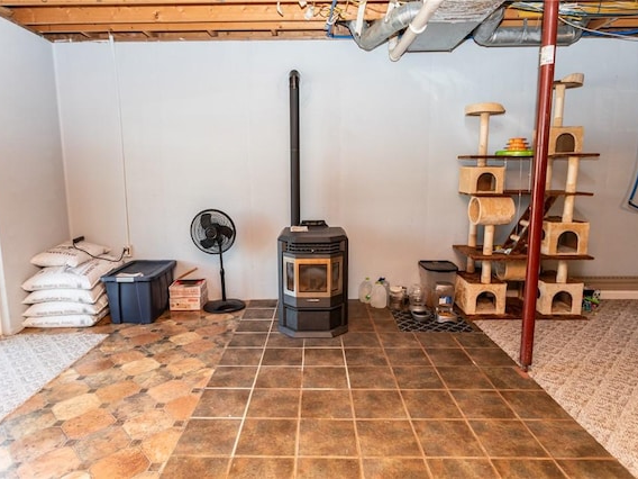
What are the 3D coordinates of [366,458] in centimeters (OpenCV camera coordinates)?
(22, 99, 181)

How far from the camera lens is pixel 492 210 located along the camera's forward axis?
3.45 meters

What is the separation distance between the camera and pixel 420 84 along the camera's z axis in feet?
12.5

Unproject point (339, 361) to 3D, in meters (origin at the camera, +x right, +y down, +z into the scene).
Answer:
(0.14, 0.84, 2.74)

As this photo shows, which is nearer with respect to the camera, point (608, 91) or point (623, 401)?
point (623, 401)

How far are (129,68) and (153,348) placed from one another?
102 inches

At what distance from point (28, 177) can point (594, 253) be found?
5.36 metres

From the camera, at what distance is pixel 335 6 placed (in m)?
2.98

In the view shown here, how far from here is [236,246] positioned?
399cm

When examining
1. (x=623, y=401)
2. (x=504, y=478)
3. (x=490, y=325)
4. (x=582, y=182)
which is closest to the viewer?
(x=504, y=478)

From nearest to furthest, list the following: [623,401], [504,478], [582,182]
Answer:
[504,478], [623,401], [582,182]

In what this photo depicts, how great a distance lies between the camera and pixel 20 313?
326 centimetres

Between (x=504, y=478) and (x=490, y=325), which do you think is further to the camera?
(x=490, y=325)

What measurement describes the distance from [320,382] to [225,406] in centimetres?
59

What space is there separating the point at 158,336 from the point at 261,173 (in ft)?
5.73

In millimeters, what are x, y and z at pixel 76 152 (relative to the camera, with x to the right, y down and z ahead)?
(-2336, -840, 3802)

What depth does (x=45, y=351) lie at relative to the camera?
2.86m

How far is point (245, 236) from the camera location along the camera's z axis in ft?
13.0

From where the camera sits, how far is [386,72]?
379cm

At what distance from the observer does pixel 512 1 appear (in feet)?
9.49

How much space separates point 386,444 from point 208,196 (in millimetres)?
2827

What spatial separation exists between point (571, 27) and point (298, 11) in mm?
2254
